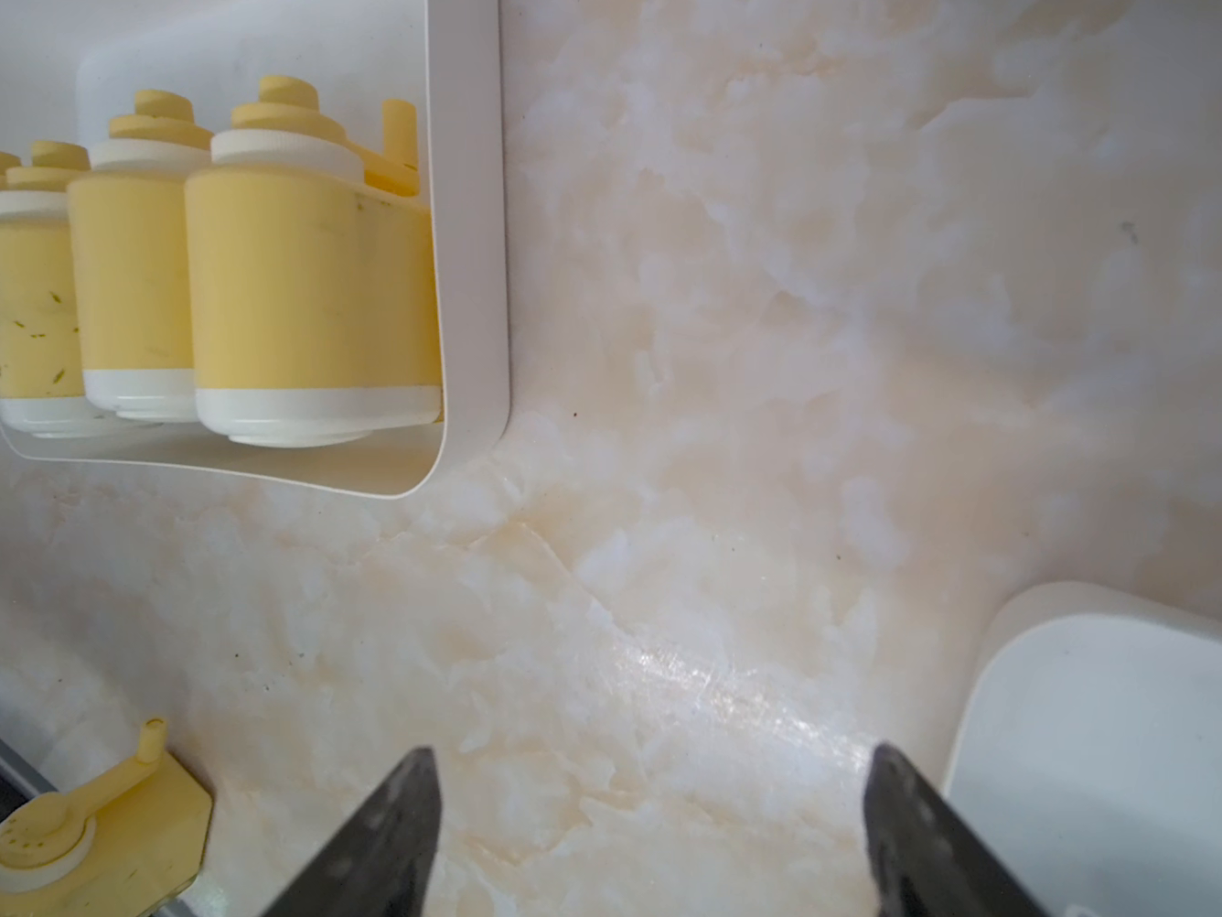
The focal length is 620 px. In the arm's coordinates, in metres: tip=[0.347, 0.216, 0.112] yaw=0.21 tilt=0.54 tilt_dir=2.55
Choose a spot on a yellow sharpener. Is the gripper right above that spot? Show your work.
Yellow sharpener: pixel (82, 863)
Where the gripper would land: (785, 597)
Offset right in the image ≈ -0.290 m
Offset up in the image ≈ -0.132 m
Image right, in the arm's axes = (cos(yaw), sin(yaw)) = (cos(0.21), sin(0.21)) = (0.978, 0.208)
Image up, in the arm's axes = (-sin(yaw), cos(yaw)) = (-0.208, 0.978)
Move = offset right × image right + offset up × image up = -0.290 × (0.978, 0.208) + (-0.132) × (-0.208, 0.978) = (-0.256, -0.189) m
Goal = tip + move = (0.347, 0.216) + (-0.256, -0.189) = (0.091, 0.027) m
Length of the move = √((-0.256)² + (-0.189)²) = 0.318 m
Lined up (within 0.02 m)? 0.318 ≥ 0.02, so no
